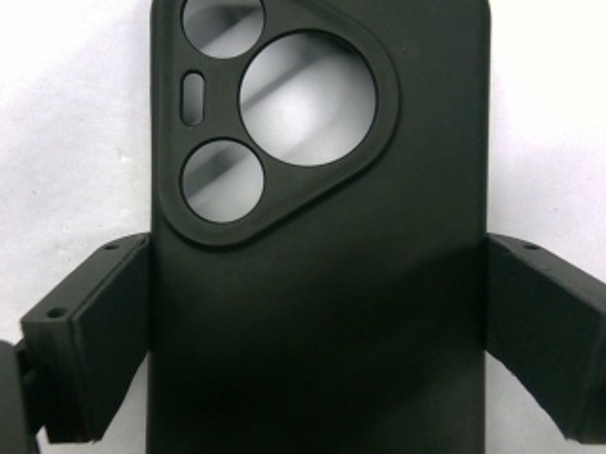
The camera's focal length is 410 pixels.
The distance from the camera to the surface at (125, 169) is 10.4 cm.
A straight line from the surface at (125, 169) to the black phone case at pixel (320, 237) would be 5.6 cm long.
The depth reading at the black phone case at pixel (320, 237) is 8.6 cm.
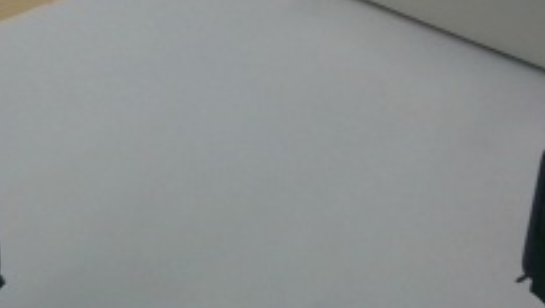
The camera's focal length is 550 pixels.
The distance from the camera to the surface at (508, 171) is 29.6 cm.
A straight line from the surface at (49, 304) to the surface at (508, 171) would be 23.0 cm long.
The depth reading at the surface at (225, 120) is 31.2 cm.
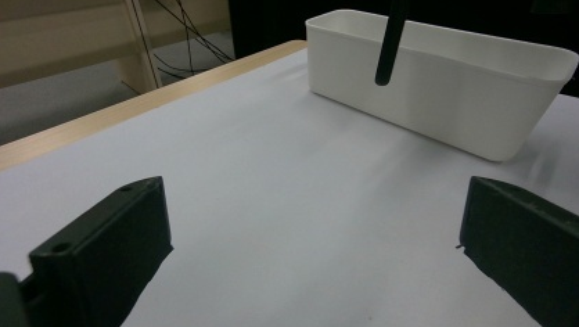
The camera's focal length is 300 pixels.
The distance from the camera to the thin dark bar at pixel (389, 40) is 21.6 cm.
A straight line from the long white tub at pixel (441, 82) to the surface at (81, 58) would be 158.6 cm long.
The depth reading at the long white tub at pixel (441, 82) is 30.2 cm.
